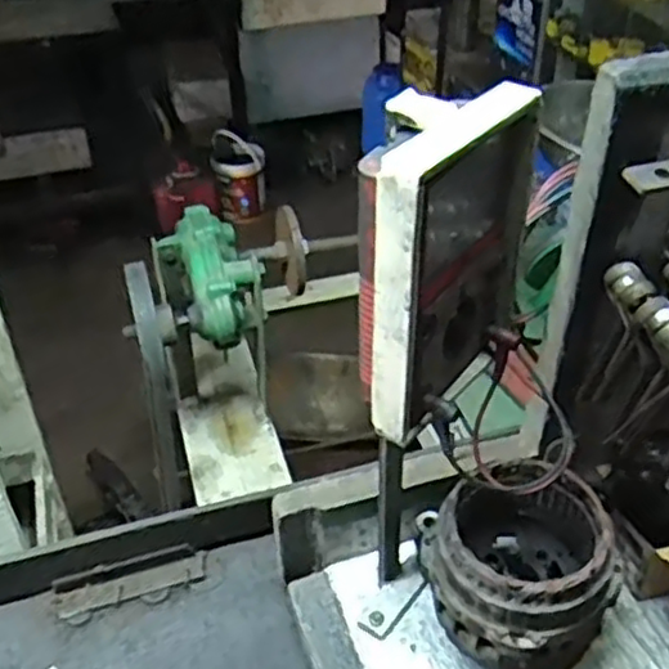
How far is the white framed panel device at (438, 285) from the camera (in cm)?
47.6
